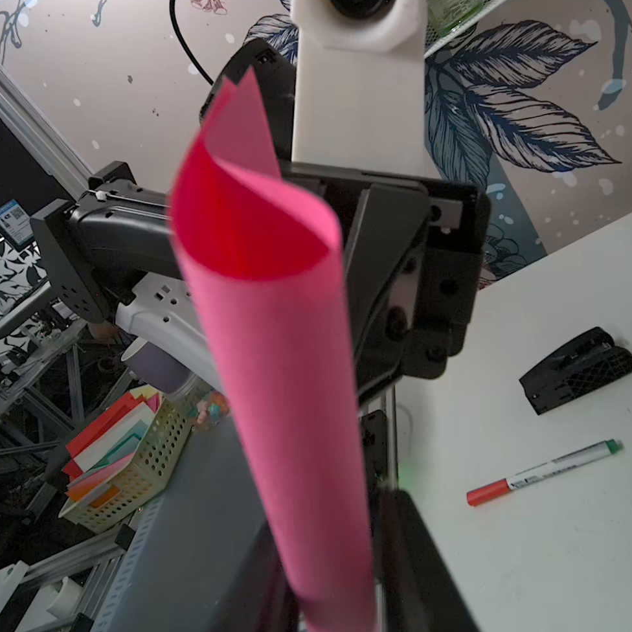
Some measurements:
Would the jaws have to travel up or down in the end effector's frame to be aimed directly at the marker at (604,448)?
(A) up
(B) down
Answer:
B
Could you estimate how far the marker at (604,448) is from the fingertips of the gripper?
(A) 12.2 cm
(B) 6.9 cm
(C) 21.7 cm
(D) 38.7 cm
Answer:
D
